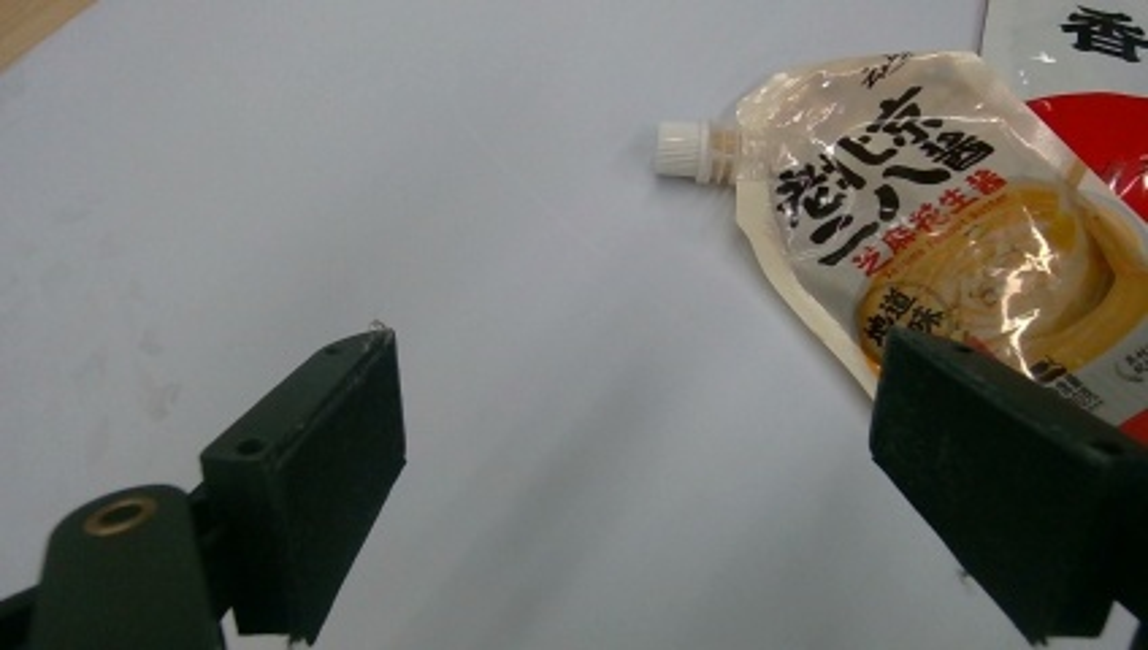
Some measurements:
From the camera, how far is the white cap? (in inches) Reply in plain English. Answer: Approximately 7.5 inches.
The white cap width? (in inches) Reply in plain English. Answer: 0.7 inches
